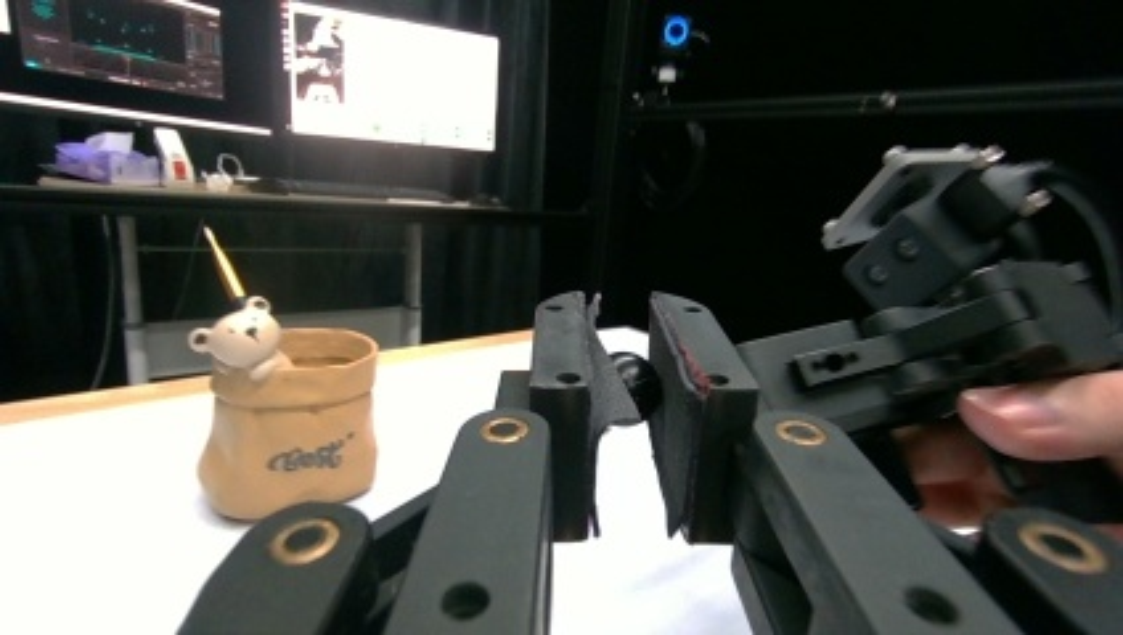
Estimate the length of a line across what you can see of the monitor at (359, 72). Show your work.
Physical span ≈ 63.2 cm
Opposite edges: (284, 66), (495, 85)
Span in pixels = sqrt((495 - 284)^2 + (85 - 66)^2) = 212 px
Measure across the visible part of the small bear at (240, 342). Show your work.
Physical span ≈ 3.2 cm
Opposite edges: (224, 315), (261, 379)
Span in pixels = sqrt((261 - 224)^2 + (379 - 315)^2) = 74 px
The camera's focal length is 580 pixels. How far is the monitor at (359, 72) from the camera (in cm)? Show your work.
Depth = focal length * physical span / span in pixels = 580 * 63.2 / 212 = 172.9 cm
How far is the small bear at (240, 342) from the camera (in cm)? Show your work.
Depth = focal length * physical span / span in pixels = 580 * 3.2 / 74 = 25.1 cm
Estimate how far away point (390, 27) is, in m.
1.70
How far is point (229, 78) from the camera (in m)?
1.53
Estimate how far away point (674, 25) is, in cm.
147.9
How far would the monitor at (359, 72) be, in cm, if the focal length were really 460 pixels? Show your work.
Depth = focal length * physical span / span in pixels = 460 * 63.2 / 212 = 137.1 cm
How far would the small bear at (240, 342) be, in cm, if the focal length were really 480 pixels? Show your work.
Depth = focal length * physical span / span in pixels = 480 * 3.2 / 74 = 20.8 cm
